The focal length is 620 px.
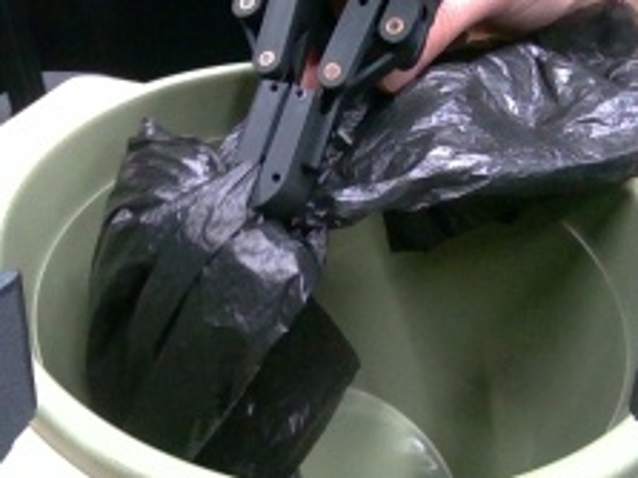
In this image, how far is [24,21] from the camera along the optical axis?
155.6cm

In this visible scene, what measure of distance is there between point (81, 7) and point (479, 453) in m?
1.55

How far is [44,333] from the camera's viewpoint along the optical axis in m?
0.20

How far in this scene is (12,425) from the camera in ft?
0.28

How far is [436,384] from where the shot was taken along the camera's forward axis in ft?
1.07

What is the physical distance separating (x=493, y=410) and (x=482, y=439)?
1.9 cm

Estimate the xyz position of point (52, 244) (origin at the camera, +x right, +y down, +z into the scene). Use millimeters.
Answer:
(-96, 2, 217)

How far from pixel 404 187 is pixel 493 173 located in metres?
0.03

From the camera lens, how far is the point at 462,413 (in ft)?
1.03

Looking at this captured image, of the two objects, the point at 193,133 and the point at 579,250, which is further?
the point at 193,133

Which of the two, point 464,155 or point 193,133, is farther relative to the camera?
point 193,133

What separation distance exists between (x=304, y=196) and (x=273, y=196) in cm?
1.2

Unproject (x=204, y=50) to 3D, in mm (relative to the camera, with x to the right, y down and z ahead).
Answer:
(-273, -447, 1464)

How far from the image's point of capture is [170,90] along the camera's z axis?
0.26 m

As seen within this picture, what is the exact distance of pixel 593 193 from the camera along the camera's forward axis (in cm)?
22.8

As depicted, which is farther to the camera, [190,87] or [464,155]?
[190,87]

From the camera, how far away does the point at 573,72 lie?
0.23m

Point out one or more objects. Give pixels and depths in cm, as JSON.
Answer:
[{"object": "bin", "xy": [30, 236], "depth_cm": 20.2}, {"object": "bag", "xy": [198, 307], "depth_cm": 17.5}]
